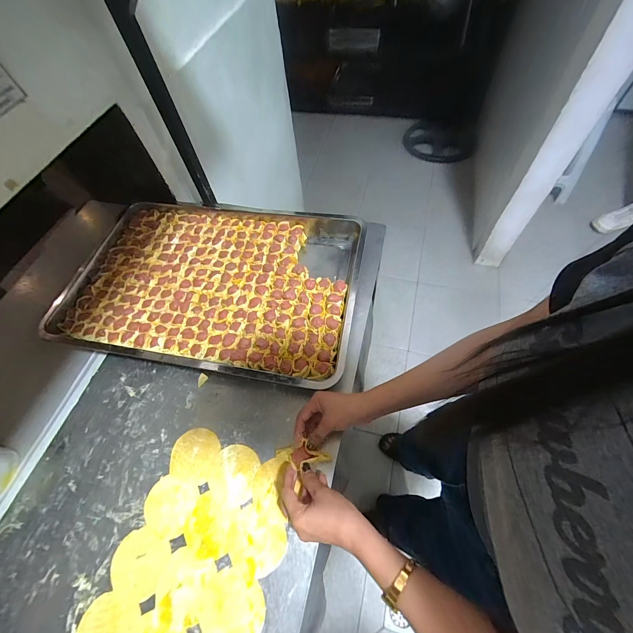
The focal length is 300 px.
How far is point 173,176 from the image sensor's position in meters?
0.74

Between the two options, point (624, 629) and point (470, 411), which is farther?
point (470, 411)

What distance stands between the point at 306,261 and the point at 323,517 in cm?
48.9

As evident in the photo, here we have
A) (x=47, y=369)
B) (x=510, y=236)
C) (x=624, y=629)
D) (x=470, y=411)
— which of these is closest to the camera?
(x=624, y=629)

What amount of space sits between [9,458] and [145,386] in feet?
0.73

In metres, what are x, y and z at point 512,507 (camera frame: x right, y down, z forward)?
(0.126, 0.123, 0.193)

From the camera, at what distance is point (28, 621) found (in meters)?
0.40

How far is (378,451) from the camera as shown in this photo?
118.9 centimetres

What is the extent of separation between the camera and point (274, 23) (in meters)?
1.24

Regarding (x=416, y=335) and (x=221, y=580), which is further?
(x=416, y=335)

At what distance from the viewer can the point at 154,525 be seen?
445 mm

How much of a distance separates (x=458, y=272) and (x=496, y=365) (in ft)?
4.86

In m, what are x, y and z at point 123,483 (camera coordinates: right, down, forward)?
(-0.305, 0.265, 0.477)

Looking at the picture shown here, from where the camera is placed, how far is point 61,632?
1.288 feet

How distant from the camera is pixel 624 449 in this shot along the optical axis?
0.16m

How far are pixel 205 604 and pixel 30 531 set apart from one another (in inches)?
11.56

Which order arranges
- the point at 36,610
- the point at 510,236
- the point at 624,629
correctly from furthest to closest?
the point at 510,236 > the point at 36,610 > the point at 624,629

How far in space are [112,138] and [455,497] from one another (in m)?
0.85

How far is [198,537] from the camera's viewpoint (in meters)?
0.43

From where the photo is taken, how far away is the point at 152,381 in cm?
55.8

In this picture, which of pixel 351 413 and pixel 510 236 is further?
pixel 510 236

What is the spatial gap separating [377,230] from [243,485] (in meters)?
0.57

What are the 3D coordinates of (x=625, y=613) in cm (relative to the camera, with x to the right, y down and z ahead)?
(13.9, 13.4, 13.6)
